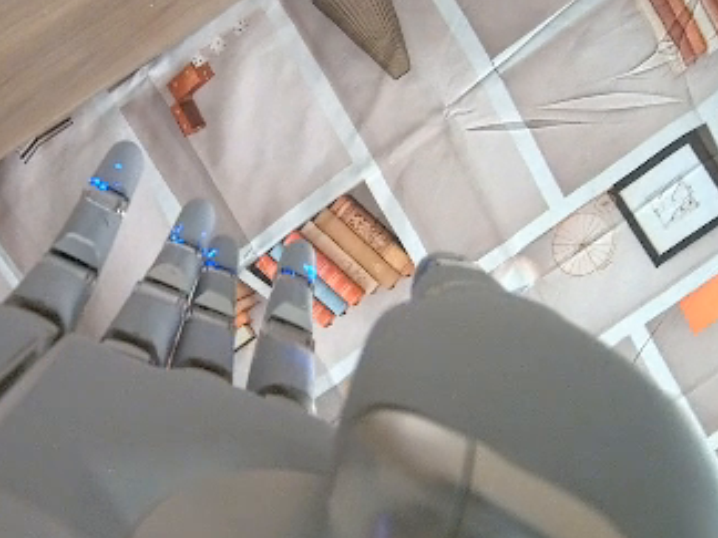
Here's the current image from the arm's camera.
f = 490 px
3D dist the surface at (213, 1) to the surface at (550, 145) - 14.3 in
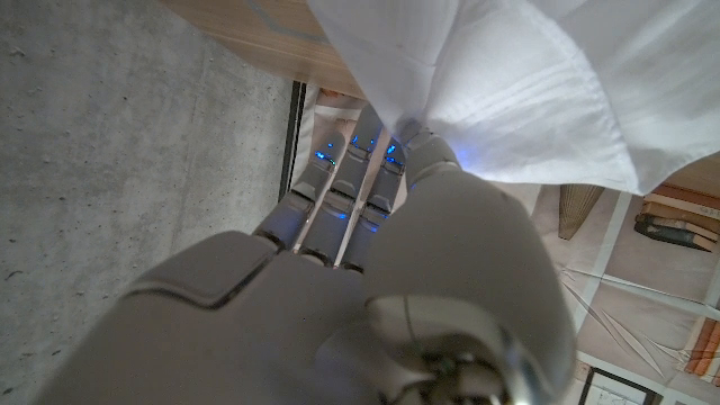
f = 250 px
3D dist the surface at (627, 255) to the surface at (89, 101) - 37.2 in
